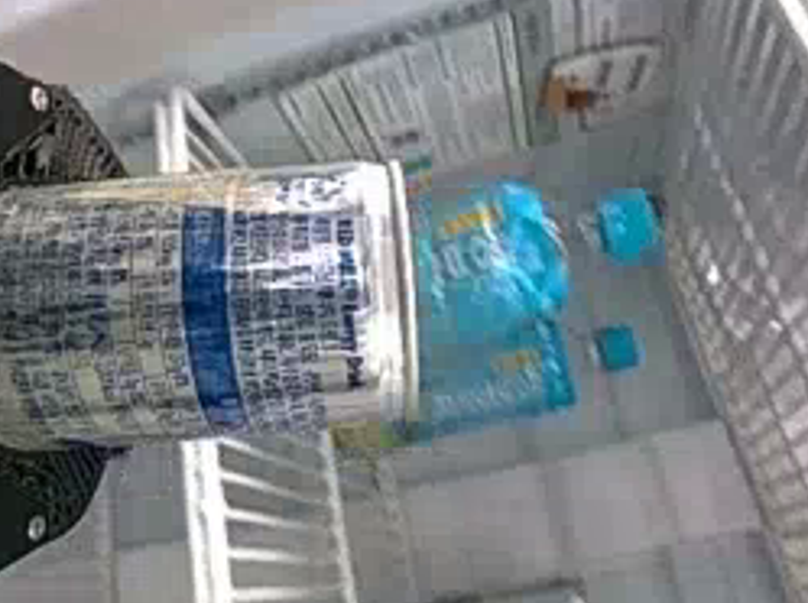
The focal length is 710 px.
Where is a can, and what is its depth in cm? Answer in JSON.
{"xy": [186, 306], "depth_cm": 12.3}
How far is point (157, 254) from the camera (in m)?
0.126
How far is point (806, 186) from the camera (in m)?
0.320
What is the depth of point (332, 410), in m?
0.131
